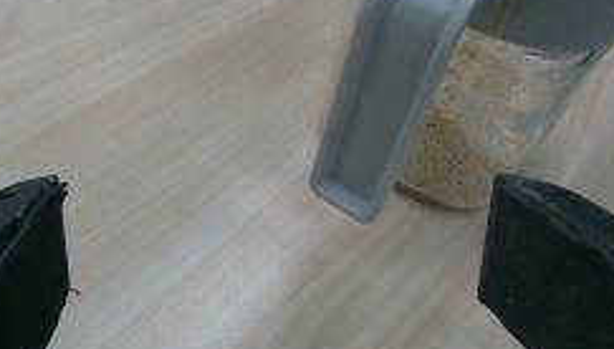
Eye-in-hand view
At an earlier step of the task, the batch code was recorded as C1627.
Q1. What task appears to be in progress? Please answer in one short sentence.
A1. The gripper appears to be approaching the container's handle to grasp it.

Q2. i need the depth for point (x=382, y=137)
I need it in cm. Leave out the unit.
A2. 14

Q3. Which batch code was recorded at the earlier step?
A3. Batch code C1627

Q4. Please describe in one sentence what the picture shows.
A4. A clear container with a grey handle, partly filled with light brown granular material, is on a pale wood-grain surface, with two dark gripper fingers at the edges of the view.

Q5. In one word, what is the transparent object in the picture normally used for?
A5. Storage

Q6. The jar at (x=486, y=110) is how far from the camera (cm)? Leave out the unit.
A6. 17

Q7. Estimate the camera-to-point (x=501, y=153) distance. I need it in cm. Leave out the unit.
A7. 18

